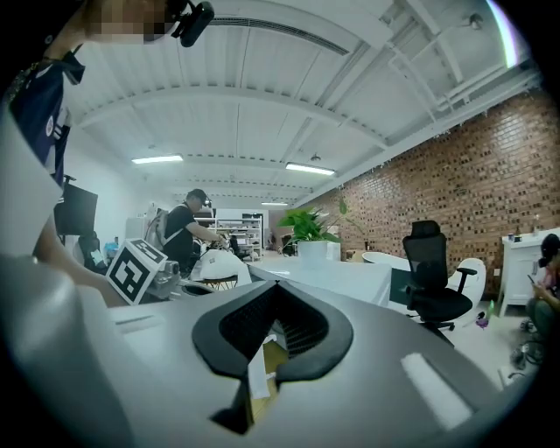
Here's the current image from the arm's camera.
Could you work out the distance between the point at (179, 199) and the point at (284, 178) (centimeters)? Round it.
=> Estimated: 375 centimeters.
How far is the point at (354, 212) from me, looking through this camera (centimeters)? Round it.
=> Its depth is about 292 centimeters.
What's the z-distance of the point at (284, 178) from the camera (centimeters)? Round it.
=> 385 centimeters or so.
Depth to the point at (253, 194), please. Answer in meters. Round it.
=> The camera is 4.52 meters from the point at (253, 194).
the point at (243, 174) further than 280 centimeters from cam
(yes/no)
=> Yes.
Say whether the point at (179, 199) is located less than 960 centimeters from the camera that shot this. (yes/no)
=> Yes.
